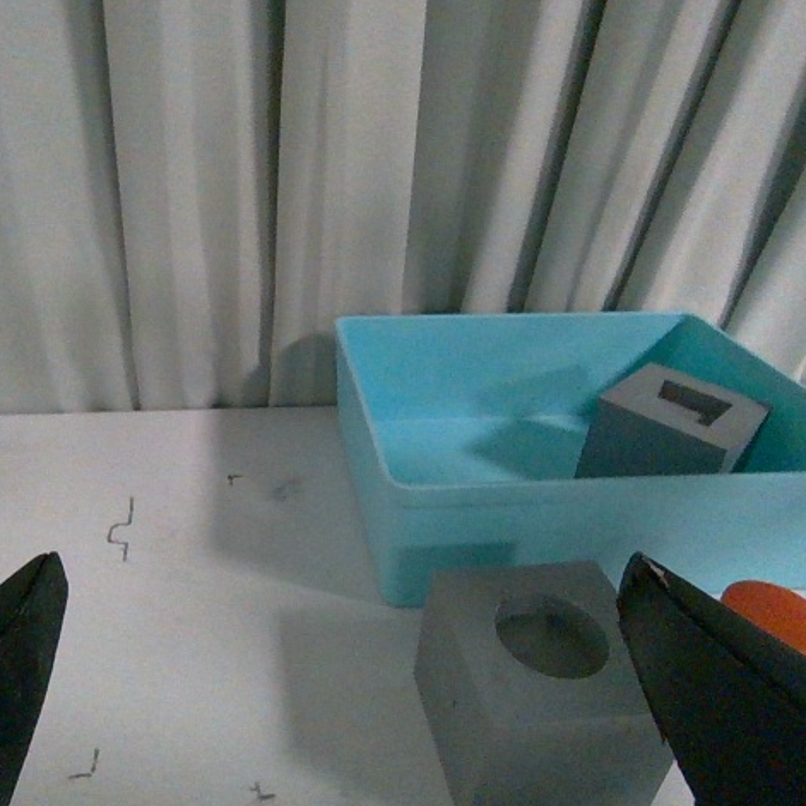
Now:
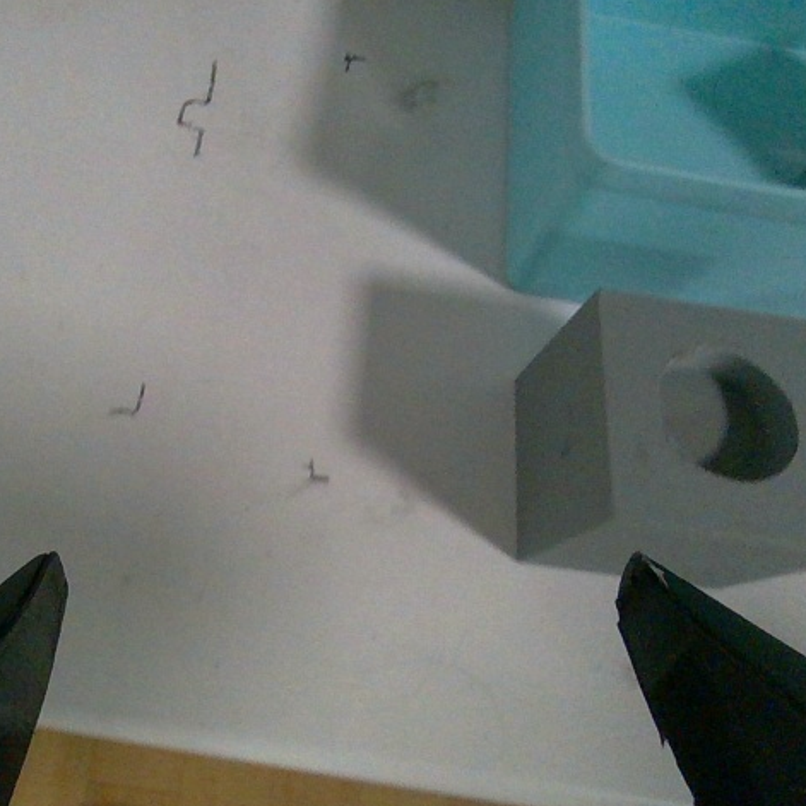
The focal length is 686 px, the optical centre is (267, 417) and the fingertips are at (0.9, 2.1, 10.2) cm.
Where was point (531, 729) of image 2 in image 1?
out of view
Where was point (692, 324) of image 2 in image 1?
[503, 579]
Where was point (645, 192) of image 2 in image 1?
[439, 504]
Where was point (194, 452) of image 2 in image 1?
[149, 799]
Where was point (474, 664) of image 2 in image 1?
out of view
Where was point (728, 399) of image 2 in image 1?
[556, 632]
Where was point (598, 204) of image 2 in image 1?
[413, 520]
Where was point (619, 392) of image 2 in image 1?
[466, 635]
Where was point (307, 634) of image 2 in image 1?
out of view
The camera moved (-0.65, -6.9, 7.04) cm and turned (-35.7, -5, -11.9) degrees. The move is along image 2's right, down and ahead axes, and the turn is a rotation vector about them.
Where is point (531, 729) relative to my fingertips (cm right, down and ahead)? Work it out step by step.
In image 1: out of view, so can't triangulate
Estimated depth ≈ 27.0 cm
Right of the camera ≈ 10.5 cm
Down from the camera ≈ 12.4 cm
Offset = (right, down, depth) - fingertips = (10.5, 12.4, 27.0) - (0.9, 2.1, 10.2) = (9.6, 10.3, 16.8) cm
Is that point where the fingertips would close? no
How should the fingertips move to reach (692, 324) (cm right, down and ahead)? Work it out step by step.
In image 1: (503, 579)
Lens distortion: small
Without the rotation = (503, 579) rotated by (35.7, 5, 11.9) degrees = (587, 193)
Parallax in y = 193 - 324 = -131 px
Pixels from centre = 193 - 417 = -224 px
Depth = (focal length × move down - pixels from centre × move ahead) / parallax = (686 × (-6.9) - (-224) × 7.04) / (-131) = (-4733.4 - (-1576.96)) / (-131) = -3156.44 / (-131) = 24.1 cm
Right of the camera ≈ 15.2 cm
Down from the camera ≈ -3.3 cm
Offset = (right, down, depth) - fingertips = (15.2, -3.3, 24.1) - (0.9, 2.1, 10.2) = (14.3, -5.4, 13.9) cm
Is that point where the fingertips would close? no
